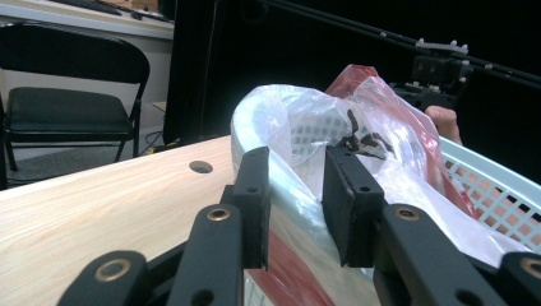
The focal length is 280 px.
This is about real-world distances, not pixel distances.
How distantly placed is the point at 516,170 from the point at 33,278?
139.3 centimetres

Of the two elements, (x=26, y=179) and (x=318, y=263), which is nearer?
(x=318, y=263)

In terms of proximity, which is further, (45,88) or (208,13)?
(208,13)

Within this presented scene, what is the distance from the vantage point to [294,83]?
4.781 ft

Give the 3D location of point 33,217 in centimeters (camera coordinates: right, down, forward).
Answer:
(-31.1, 8.4, 36.0)

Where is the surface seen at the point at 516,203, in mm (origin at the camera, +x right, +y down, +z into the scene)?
(215, 44, 241)

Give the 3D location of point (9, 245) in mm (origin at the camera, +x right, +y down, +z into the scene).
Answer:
(-303, 107, 319)

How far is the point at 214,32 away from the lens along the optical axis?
1499 millimetres

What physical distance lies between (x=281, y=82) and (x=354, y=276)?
1474mm

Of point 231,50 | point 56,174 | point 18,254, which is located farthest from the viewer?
point 231,50

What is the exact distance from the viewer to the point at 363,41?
47.92 inches

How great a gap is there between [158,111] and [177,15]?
104.7 cm

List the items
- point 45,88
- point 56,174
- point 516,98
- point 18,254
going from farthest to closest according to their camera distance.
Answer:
1. point 56,174
2. point 45,88
3. point 516,98
4. point 18,254

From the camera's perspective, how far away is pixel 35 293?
0.282 meters

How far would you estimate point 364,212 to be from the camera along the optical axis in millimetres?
76

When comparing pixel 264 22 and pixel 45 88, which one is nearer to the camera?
pixel 45 88

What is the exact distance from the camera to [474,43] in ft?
3.352

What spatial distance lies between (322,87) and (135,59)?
32.81 inches

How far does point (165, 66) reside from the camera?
1.795 metres

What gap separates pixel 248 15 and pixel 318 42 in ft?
1.555

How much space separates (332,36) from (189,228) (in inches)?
46.04

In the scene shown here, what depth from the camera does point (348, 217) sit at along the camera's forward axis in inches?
3.08

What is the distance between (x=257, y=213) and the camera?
77 mm
